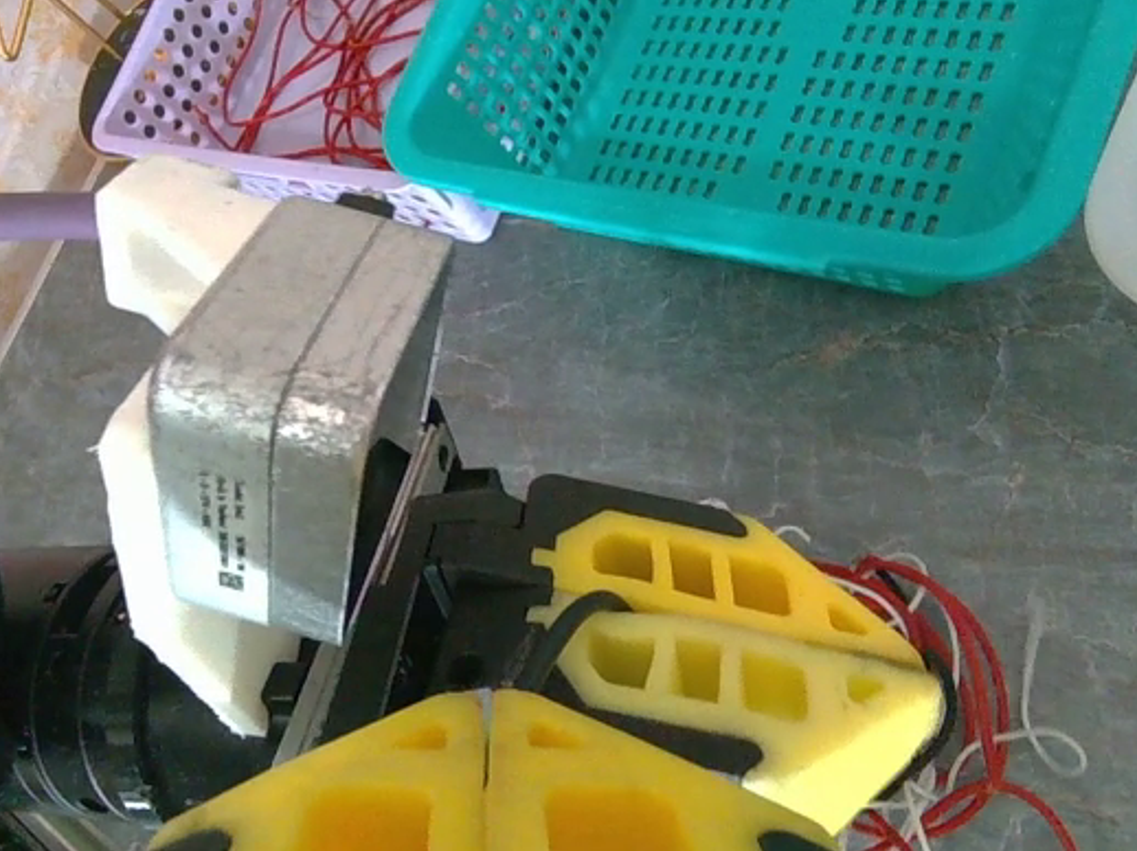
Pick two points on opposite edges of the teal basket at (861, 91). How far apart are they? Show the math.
Physical size ≈ 26.0 cm
Edge pixels: (398, 94), (1118, 94)
Apparent size = 1118 − 398 = 720 px
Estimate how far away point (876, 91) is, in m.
0.387
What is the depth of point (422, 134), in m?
0.372
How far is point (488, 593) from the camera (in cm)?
13.9
